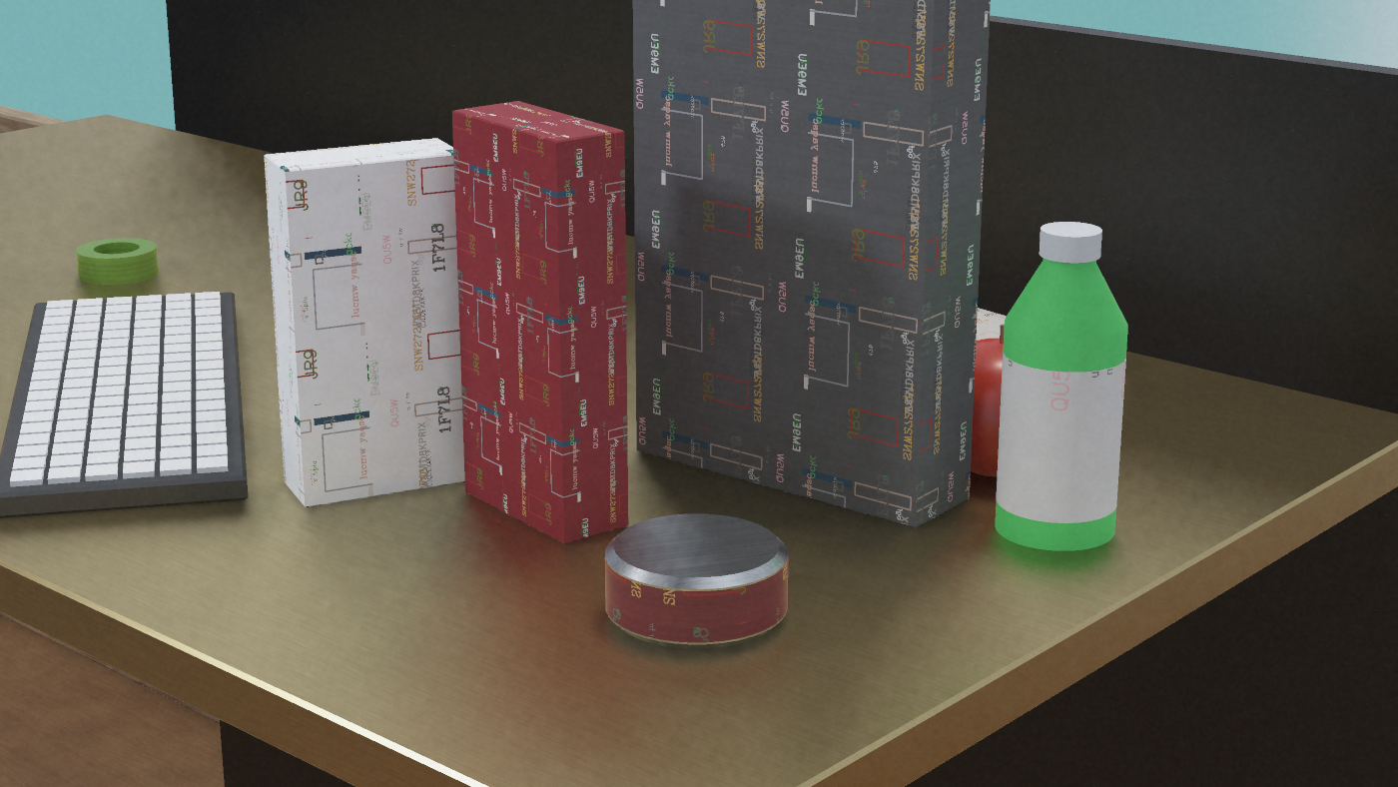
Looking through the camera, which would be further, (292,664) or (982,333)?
(982,333)

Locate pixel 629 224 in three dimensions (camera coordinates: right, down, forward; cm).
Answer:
(-5.6, -13.7, 183.2)

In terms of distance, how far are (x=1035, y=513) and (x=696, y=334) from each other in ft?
0.69

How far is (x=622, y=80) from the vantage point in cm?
179.8

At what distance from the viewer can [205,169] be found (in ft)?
6.31

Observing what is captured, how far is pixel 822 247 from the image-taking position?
1149mm

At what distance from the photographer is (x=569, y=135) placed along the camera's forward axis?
1083mm

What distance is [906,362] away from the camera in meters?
1.14

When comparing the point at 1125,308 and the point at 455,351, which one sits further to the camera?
the point at 1125,308

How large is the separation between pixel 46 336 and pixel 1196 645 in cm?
79.6

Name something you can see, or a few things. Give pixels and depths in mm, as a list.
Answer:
- box [543, 316]: 1110 mm
- bottle [1061, 399]: 1105 mm

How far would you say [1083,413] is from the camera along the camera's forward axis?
110.7cm

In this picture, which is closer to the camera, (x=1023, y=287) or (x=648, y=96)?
(x=648, y=96)

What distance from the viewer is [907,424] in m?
1.14

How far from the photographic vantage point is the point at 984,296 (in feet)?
5.29

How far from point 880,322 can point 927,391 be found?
1.65 inches

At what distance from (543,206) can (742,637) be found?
232 mm

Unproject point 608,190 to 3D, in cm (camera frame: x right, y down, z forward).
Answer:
(-4.4, -9.9, 109.7)
